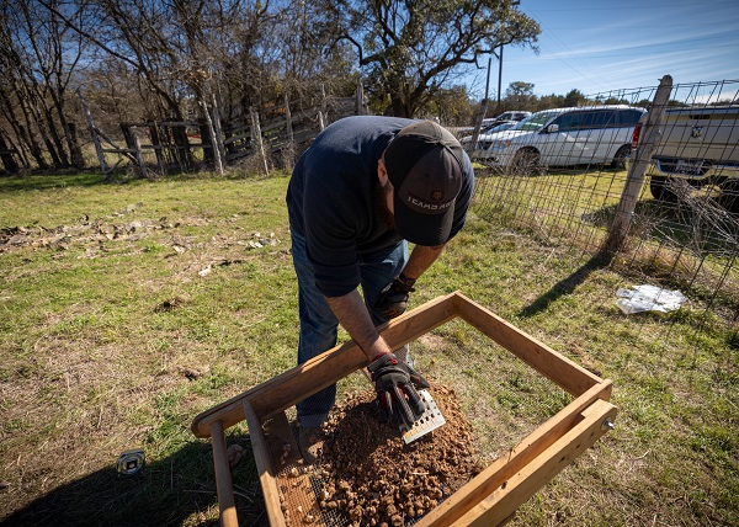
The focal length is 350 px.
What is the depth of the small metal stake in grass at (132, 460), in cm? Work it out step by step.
Opposite edges: (116, 462), (145, 462)
Physical size: about 16.3 cm
Apparent size = 145 - 116 = 29 px
Depth = focal length * physical size / apparent size = 350 * 16.3 / 29 = 196.7 cm
